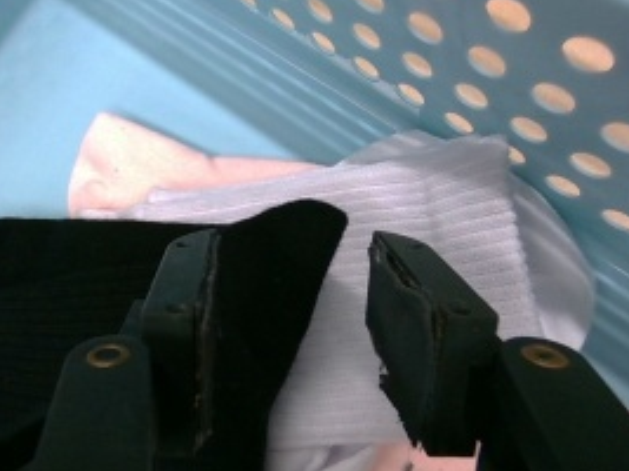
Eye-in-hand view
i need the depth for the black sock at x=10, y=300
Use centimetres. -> About 14.7 centimetres
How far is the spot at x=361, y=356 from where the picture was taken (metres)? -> About 0.132 metres
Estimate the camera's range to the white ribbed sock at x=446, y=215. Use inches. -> About 5.2 inches
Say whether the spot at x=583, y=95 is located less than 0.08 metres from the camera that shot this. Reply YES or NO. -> NO
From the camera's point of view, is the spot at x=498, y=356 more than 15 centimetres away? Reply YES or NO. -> NO
